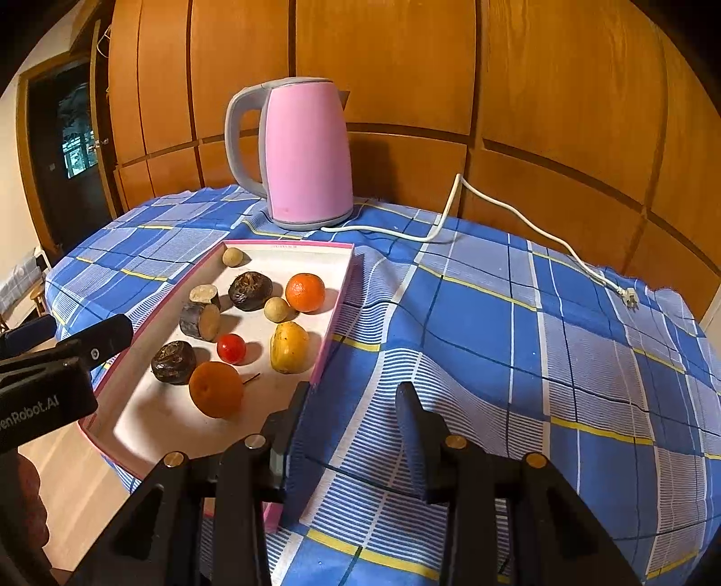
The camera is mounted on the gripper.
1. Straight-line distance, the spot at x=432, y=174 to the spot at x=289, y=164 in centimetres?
27.4 cm
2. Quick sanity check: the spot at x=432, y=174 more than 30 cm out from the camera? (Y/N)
Y
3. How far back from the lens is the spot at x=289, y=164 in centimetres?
35.6 cm
